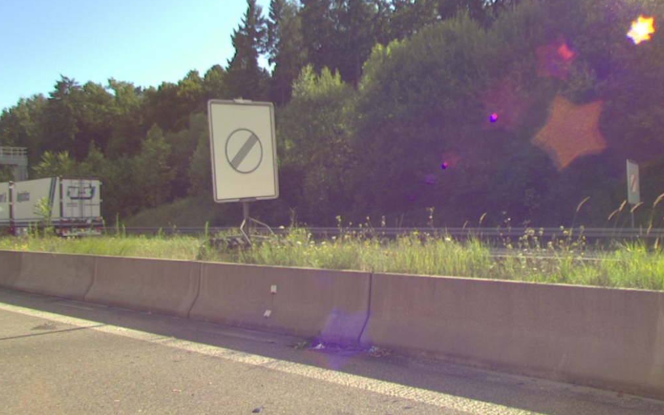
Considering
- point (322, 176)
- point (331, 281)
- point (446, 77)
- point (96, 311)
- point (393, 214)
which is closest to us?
point (331, 281)

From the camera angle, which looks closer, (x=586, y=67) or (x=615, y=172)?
(x=586, y=67)

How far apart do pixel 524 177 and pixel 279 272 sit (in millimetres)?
22691

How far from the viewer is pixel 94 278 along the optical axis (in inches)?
493

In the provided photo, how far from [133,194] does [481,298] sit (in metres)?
57.0

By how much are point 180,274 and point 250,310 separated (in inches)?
75.3

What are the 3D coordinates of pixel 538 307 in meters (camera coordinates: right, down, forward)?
(1.96, 0.92, 6.05)

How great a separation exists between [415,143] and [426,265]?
2581 centimetres

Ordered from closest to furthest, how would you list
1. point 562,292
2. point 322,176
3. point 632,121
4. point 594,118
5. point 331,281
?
point 562,292 → point 331,281 → point 594,118 → point 632,121 → point 322,176

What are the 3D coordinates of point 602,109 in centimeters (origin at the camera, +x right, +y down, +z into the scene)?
(1068, -377, 2505)

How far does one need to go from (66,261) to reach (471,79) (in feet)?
74.7

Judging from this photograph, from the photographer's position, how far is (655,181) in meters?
26.1

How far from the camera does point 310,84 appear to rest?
132ft

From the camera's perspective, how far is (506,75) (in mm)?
29847

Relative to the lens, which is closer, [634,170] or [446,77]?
[634,170]

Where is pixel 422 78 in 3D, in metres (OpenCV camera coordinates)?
(4.62, -6.31, 32.62)

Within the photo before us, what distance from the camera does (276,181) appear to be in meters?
11.4

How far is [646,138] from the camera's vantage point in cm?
2683

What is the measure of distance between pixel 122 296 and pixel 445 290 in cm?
678

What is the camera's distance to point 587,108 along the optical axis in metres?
27.0

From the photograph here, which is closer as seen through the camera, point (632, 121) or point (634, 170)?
point (634, 170)

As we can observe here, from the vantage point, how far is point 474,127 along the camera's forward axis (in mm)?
30300

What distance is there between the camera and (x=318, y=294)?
8225mm
